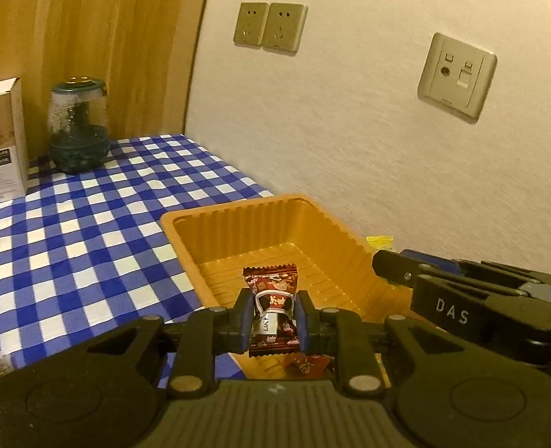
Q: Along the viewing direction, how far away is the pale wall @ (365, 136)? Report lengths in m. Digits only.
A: 0.401
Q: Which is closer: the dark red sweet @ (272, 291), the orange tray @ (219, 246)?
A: dark red sweet
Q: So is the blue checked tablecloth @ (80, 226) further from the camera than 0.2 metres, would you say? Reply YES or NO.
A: YES
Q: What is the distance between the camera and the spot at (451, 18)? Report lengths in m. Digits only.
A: 0.261
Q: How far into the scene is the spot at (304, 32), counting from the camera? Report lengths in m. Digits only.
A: 0.418
